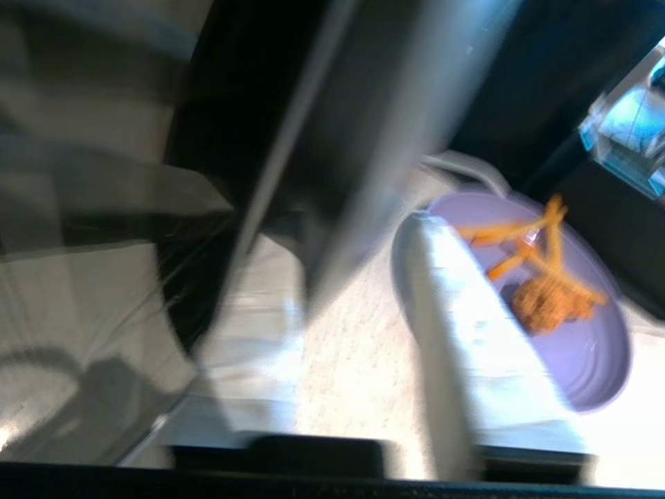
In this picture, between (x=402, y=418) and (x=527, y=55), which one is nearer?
(x=402, y=418)

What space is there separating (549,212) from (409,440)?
0.818 ft

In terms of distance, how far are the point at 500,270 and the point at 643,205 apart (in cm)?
13.5

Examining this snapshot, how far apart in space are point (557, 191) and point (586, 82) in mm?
92

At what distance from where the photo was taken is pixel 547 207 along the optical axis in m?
0.41

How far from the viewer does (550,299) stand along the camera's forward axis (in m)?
0.34

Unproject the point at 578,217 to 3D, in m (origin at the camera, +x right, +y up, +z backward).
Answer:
(0.222, 0.029, -0.414)

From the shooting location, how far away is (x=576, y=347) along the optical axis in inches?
14.28

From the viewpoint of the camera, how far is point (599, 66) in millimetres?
362

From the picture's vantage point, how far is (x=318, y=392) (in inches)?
10.58

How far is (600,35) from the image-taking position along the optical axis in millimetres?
347

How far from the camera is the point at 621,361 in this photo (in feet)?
1.17

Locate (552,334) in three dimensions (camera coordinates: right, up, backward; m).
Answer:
(0.174, -0.067, -0.361)

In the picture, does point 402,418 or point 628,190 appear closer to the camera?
point 402,418

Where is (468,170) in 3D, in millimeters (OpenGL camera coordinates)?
(124, 72, -415)

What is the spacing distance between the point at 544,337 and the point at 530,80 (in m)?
0.21

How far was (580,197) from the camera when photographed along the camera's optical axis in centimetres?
40.2

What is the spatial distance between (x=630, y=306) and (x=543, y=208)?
127mm

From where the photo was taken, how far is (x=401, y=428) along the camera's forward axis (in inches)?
10.85

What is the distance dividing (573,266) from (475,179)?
116 mm
